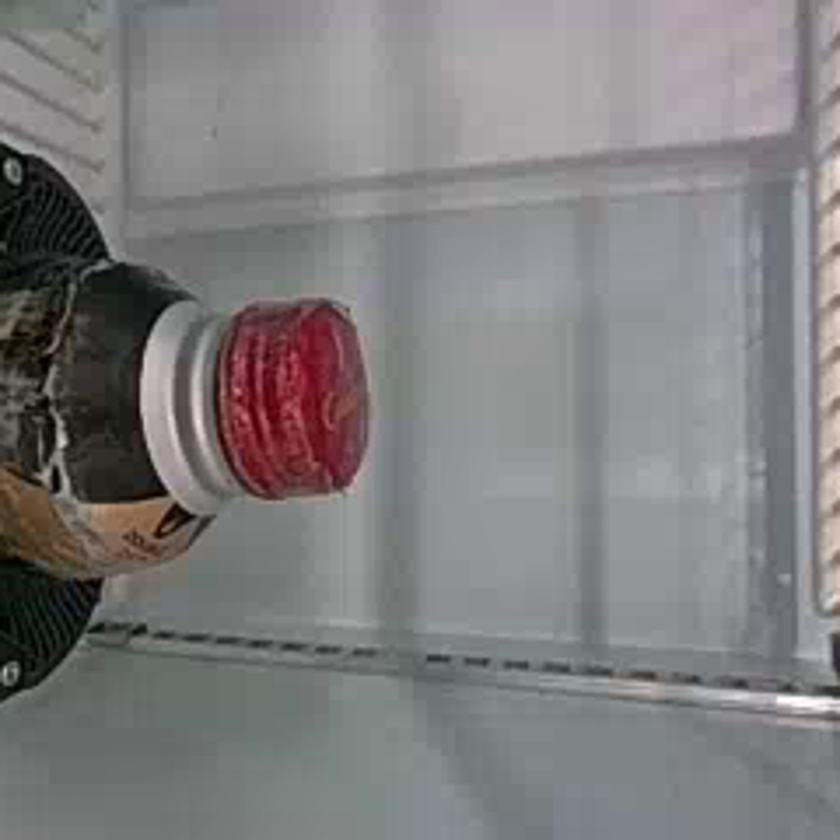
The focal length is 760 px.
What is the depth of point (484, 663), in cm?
27.4
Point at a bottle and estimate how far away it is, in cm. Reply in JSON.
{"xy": [26, 411], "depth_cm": 12.3}
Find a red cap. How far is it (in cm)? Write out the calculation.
Position in the image: (295, 383)
Endpoints: (294, 302), (294, 495)
Size in pixels = 495 - 302 = 193 px
True size: about 3.0 cm
Depth = focal length * true size / size in pixels = 760 * 3.0 / 193 = 11.8 cm
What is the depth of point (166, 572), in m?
0.35
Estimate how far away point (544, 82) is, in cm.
29.0
